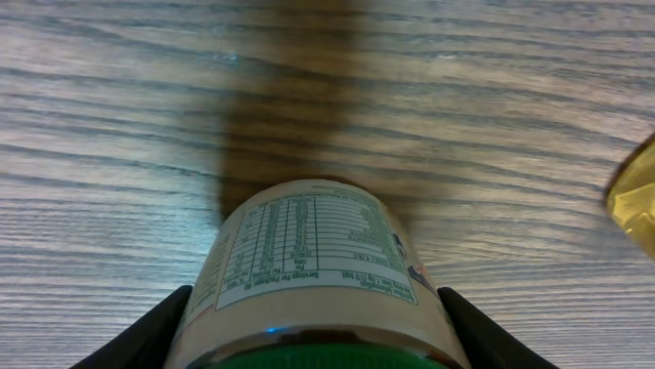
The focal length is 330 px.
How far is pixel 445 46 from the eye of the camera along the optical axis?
88 millimetres

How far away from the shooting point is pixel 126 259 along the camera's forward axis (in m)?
0.116

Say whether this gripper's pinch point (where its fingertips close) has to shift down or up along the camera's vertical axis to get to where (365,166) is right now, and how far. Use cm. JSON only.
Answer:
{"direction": "up", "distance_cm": 4.0}

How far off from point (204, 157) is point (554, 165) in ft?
0.373

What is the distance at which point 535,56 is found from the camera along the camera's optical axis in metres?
0.091

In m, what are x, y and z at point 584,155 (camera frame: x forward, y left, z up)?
(0.109, -0.087, 0.009)

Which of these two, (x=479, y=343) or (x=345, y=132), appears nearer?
(x=479, y=343)

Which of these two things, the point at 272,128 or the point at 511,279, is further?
the point at 511,279

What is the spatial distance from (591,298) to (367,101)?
14.4 cm

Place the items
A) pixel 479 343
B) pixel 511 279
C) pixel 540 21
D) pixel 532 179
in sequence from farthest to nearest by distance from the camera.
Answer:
pixel 511 279, pixel 532 179, pixel 540 21, pixel 479 343

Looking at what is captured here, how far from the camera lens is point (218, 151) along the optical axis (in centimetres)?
9.8

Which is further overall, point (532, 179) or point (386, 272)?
point (532, 179)

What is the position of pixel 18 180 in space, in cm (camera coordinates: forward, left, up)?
(9.7, 9.1, 0.1)

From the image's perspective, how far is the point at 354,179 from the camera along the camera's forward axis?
107 millimetres

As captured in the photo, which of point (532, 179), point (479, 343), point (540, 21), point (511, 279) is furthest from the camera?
point (511, 279)

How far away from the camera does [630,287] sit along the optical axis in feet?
0.485

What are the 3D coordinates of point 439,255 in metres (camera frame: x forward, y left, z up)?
(0.128, -0.044, -0.028)

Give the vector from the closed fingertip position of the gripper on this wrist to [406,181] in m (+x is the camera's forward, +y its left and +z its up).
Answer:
(0.014, -0.027, 0.035)

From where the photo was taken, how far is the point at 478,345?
0.210 ft

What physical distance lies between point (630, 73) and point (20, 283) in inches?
8.27

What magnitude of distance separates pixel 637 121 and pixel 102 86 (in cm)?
15.8

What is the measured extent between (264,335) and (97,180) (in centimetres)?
7.7

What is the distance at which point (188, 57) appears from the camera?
0.084 metres

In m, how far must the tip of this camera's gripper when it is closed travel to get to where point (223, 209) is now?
0.044

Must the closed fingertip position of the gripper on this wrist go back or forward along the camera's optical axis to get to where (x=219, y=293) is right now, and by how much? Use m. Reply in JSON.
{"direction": "back", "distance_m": 0.025}

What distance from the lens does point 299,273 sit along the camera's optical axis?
68mm

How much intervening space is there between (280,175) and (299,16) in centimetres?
4.5
